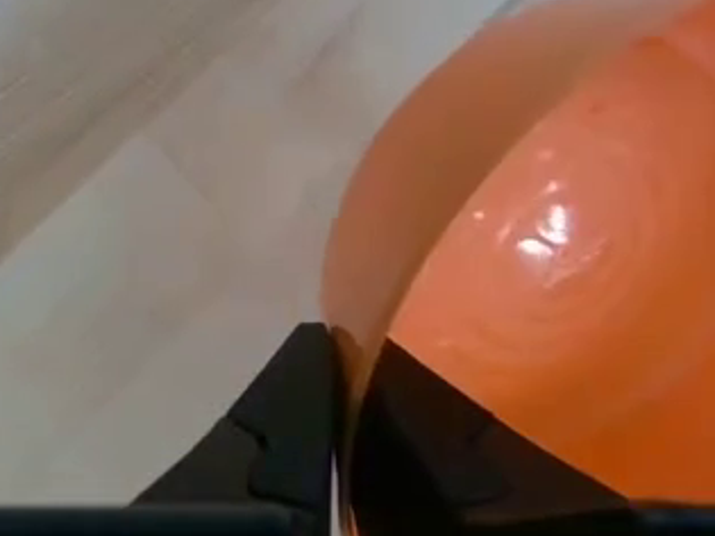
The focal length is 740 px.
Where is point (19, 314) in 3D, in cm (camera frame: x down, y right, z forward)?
(1.1, -8.2, 17.0)

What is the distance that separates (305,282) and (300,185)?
1.05 inches

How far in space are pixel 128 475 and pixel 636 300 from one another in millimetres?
129

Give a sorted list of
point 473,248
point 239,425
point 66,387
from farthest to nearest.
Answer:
point 66,387 > point 473,248 > point 239,425

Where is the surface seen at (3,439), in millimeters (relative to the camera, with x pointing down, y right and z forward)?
(42, -86, 172)

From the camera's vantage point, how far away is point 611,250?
0.466 feet

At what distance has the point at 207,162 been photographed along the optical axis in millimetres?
185

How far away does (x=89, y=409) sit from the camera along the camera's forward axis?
18.1cm

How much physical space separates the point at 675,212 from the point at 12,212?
0.142m

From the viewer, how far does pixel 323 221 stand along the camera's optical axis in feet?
0.664

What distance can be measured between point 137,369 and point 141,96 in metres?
0.069

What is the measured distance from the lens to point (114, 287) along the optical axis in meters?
0.179

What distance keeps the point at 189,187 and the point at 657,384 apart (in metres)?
0.114

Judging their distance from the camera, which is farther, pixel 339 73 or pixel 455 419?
pixel 339 73

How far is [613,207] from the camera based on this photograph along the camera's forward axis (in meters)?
0.139

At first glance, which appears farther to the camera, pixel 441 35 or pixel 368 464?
pixel 441 35

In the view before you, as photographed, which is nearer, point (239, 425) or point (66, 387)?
point (239, 425)

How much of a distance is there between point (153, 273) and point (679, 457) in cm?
12.2

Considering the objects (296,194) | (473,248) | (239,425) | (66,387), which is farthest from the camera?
(296,194)

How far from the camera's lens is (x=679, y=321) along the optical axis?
0.487ft

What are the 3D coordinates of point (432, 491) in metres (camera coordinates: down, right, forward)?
(0.019, 0.006, 0.065)

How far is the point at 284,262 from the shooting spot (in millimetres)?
199

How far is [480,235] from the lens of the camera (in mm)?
133
